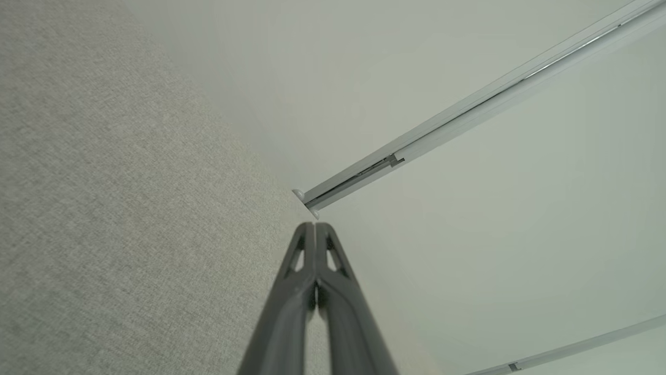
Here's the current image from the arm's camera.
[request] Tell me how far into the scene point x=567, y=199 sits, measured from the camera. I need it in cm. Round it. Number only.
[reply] 78
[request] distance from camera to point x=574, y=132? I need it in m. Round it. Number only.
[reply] 0.70
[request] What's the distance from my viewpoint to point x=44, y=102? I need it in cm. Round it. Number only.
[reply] 18
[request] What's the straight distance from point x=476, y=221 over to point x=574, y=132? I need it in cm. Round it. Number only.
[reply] 30
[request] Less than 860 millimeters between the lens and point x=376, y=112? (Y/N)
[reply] Y.
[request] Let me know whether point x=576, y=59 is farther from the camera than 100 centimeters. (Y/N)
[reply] N.
